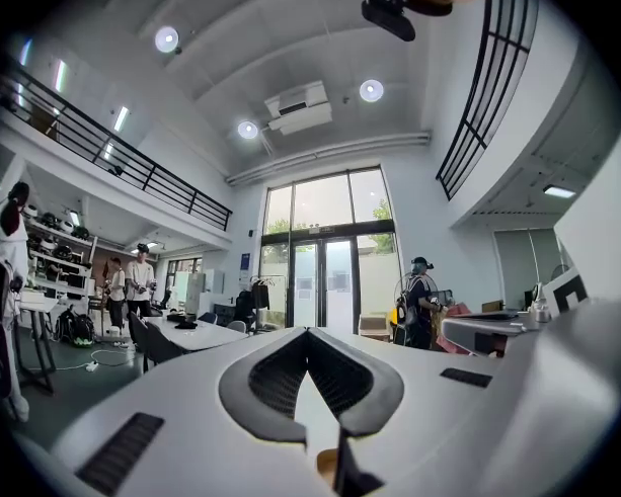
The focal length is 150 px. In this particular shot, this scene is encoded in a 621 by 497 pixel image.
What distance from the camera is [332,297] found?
3330 millimetres

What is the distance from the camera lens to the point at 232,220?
4.522 m

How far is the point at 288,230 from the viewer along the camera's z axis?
4132 millimetres

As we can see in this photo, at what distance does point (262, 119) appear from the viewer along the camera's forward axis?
350.1cm

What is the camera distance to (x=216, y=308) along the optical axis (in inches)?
136.14

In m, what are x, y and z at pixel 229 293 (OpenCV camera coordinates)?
(-2.230, 1.225, 3.823)

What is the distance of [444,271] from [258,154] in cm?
617.3

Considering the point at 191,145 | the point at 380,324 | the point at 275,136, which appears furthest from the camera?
the point at 275,136

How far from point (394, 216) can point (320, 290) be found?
237.9 cm

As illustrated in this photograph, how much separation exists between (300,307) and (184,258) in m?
5.141

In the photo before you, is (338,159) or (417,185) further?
(338,159)

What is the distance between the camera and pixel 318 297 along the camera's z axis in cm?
340.9

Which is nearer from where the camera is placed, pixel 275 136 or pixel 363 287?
pixel 363 287

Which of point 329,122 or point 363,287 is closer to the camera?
point 363,287

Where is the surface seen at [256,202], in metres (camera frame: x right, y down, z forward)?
(-1.629, -1.395, 4.414)

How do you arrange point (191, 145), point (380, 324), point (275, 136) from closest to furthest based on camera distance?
point (380, 324) < point (191, 145) < point (275, 136)

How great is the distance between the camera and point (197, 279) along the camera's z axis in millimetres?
3813

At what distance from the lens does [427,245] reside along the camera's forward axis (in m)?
2.704

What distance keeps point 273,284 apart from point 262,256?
883 mm

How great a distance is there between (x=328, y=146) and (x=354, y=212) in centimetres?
187.2

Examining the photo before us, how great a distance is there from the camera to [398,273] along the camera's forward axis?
9.942 feet

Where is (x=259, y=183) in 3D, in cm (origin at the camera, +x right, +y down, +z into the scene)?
(-164.1, -212.0, 463.6)

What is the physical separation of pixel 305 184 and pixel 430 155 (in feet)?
12.013
